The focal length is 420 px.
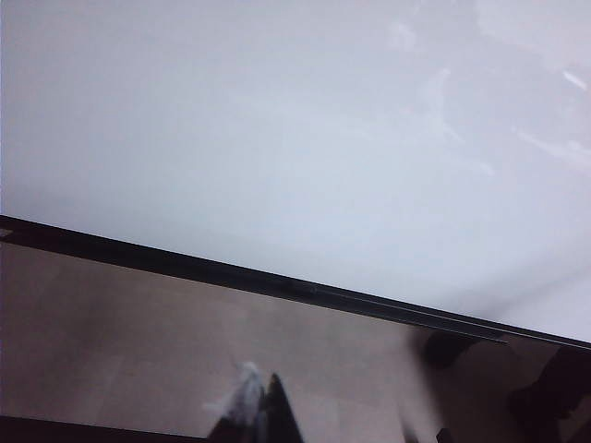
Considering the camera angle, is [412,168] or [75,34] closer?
[75,34]

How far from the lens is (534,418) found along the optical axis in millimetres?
1430

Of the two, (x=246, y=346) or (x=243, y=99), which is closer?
(x=243, y=99)

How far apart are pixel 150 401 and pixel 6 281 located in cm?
62.1

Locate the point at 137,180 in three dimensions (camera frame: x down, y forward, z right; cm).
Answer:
(-4.5, 44.5, -17.6)

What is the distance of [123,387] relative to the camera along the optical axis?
1.110m

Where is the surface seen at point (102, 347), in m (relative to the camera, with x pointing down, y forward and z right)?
(0.355, 1.196, -0.569)

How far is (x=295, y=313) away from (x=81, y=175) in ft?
3.952

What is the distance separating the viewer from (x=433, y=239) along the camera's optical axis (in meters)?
0.501

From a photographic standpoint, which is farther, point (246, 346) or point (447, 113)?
point (246, 346)

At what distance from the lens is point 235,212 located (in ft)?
1.531

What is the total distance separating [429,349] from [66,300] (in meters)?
1.277

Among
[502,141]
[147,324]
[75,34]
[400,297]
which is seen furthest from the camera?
[147,324]

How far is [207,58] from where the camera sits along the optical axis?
388 mm

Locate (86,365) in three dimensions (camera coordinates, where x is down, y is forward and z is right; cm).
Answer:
(38.5, 113.0, -58.2)

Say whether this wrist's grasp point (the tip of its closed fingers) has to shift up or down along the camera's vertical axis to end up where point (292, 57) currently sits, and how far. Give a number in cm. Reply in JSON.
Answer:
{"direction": "up", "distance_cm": 19.1}

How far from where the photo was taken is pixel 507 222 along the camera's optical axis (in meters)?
0.497

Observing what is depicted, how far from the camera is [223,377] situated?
1.229 m

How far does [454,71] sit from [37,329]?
1263mm

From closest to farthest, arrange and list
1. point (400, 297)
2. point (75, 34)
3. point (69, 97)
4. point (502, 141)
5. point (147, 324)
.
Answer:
point (75, 34)
point (69, 97)
point (502, 141)
point (400, 297)
point (147, 324)

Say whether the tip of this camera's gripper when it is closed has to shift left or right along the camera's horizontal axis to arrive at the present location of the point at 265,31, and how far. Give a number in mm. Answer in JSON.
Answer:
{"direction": "left", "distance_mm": 25}

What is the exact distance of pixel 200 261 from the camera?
490 millimetres

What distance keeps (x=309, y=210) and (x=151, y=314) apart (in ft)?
3.483

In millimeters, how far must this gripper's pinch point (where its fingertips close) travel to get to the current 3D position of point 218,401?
1175

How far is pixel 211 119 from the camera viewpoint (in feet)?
1.364

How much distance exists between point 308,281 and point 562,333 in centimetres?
38.0

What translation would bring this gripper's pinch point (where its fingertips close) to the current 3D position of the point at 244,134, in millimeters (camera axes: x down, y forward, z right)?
(-127, 329, -51)
